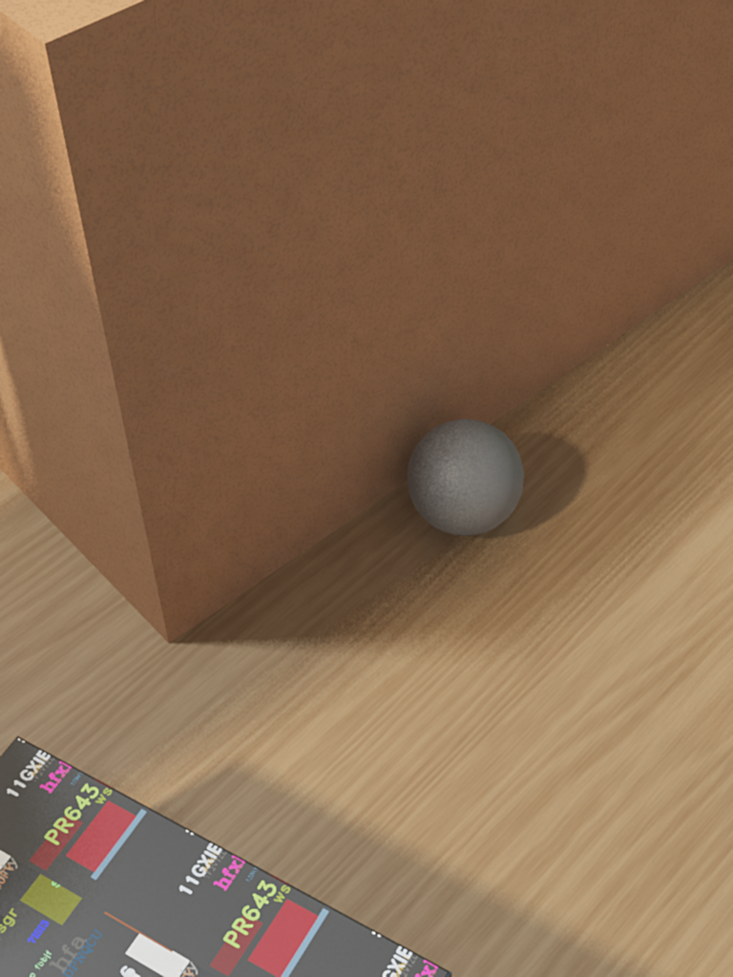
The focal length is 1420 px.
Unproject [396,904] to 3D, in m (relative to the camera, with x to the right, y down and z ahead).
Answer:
(0.009, 0.119, 0.404)

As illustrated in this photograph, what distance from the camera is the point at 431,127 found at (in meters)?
0.404

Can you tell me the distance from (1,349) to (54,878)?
6.83 inches

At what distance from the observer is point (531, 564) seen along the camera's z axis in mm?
484

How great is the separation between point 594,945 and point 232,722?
0.421ft

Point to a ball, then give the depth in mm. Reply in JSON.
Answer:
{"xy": [465, 477], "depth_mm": 464}

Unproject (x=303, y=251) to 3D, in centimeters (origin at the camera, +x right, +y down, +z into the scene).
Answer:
(-1.8, -6.6, 39.6)

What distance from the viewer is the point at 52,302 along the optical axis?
380 millimetres

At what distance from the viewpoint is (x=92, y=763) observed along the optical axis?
436 millimetres

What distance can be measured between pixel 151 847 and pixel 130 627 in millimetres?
136

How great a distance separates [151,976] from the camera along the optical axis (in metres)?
0.321

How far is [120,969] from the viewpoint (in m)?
0.323

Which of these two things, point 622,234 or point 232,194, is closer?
point 232,194

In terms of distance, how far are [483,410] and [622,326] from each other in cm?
7.7

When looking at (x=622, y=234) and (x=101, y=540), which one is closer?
(x=101, y=540)

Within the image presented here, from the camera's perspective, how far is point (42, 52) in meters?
0.302

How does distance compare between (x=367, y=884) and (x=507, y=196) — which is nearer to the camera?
(x=367, y=884)

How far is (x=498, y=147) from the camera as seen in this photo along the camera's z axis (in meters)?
0.431
